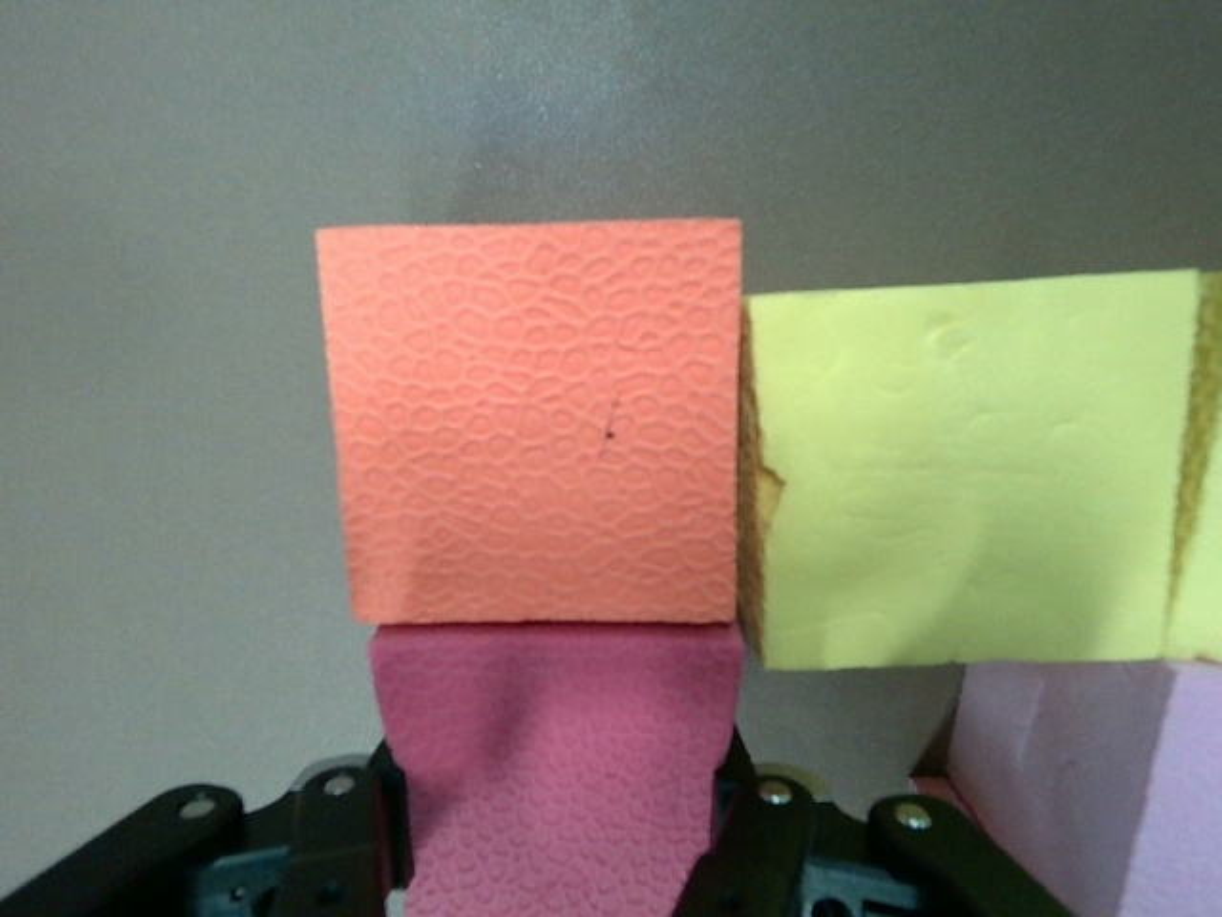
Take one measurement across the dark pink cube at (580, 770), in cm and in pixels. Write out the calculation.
Physical size ~ 5.2 cm
Edge pixels: (403, 770), (716, 770)
Apparent size = 716 - 403 = 313 px
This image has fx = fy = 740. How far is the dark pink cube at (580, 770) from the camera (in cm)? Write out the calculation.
Distance from the camera = focal length * physical size / apparent size = 740 * 5.2 / 313 = 12.3 cm
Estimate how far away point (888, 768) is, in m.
0.183
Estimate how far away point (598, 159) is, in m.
0.155
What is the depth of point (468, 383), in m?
0.105
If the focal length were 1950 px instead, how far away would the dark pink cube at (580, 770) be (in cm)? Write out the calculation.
Distance from the camera = focal length * physical size / apparent size = 1950 * 5.2 / 313 = 32.4 cm
